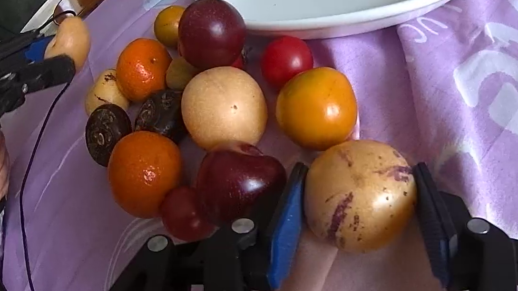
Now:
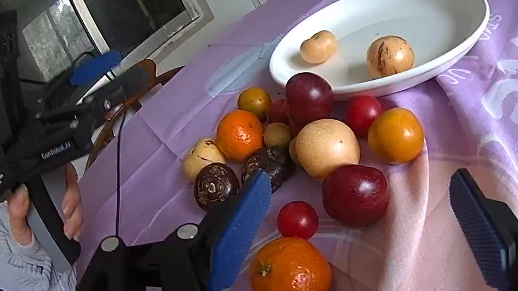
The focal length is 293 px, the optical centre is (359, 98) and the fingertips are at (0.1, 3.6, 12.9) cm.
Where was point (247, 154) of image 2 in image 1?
[145, 96]
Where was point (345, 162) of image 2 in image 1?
[236, 139]
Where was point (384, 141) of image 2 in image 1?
[293, 119]
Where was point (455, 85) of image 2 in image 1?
[421, 45]
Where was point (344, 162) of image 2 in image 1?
[236, 137]
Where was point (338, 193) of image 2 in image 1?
[213, 189]
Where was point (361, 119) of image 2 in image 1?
[280, 70]
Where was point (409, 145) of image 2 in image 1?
[330, 129]
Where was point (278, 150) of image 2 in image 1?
[175, 97]
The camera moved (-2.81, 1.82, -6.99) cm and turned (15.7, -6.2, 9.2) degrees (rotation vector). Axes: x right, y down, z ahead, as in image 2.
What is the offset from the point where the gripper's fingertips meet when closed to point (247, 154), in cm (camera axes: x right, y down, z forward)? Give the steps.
Same point in image 1: (145, 96)
Lens distortion: too large to triangulate
Estimated depth: about 24.2 cm
Right of the camera: about -9.8 cm
Down from the camera: about 4.9 cm
Offset = (right, down, depth) - fingertips = (-9.8, 4.9, 24.2) - (0.1, 3.6, 12.9) = (-9.9, 1.3, 11.3) cm
Would the fingertips close on that exact spot? no
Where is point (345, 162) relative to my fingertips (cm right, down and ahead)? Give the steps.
Same point in image 1: (236, 139)
Lens distortion: small
Corrected for the turn = (236, 139) rotated by (-15.7, 6.2, -9.2) degrees = (278, 241)
Parallax in y = 241 - 162 = 79 px
Pixels from centre = 241 - 98 = 143 px
Depth = (focal length * move down - pixels from centre * move ahead) / parallax = (293 * 1.82 - 143 * (-6.99)) / 79 = (533.26 - (-999.57)) / 79 = 1532.83 / 79 = 19.4 cm
Right of the camera = (x - centre x) * depth / focal length = (345 - 359) * 19.4 / 293 = -0.9 cm
Down from the camera = (y - centre y) * depth / focal length = (162 - 98) * 19.4 / 293 = 4.2 cm
Offset = (right, down, depth) - fingertips = (-0.9, 4.2, 19.4) - (0.1, 3.6, 12.9) = (-1.0, 0.6, 6.5) cm
Would the fingertips close on that exact spot? no
